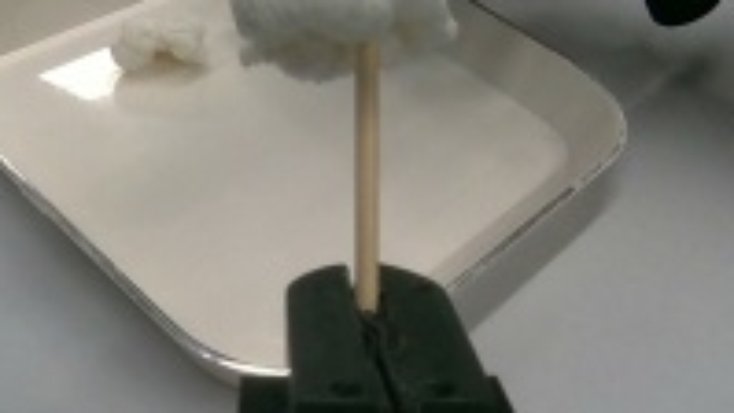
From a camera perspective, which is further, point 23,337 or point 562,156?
point 562,156

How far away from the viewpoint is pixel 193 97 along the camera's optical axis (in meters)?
0.23

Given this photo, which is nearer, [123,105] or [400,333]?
[400,333]

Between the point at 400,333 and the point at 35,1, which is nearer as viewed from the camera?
the point at 400,333

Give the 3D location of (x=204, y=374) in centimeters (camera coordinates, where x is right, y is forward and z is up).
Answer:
(-3.5, 16.6, -3.6)

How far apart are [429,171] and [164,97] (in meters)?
0.08

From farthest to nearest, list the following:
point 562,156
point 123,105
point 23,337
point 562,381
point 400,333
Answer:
point 562,156, point 123,105, point 562,381, point 23,337, point 400,333

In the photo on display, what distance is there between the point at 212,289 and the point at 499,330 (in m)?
0.07

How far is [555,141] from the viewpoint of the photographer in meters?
0.24

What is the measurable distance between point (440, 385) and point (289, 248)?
0.393 feet

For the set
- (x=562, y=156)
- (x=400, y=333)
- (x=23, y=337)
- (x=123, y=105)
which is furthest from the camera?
(x=562, y=156)

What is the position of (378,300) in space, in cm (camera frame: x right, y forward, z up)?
(0.1, 9.7, -1.2)

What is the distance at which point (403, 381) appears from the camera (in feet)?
0.26

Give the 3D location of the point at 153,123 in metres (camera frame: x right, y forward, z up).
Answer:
(-0.058, 0.216, 0.022)

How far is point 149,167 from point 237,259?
0.04 meters

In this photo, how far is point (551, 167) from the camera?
23.6 cm

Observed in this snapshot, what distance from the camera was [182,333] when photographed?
151 mm

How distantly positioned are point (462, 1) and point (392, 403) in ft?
0.66

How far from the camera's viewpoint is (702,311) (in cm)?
21.1

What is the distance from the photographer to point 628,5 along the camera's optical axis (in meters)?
0.32

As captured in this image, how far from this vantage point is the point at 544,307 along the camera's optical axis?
20.1 cm

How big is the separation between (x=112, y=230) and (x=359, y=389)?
0.411 ft

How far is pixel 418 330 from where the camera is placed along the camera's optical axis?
3.53 inches
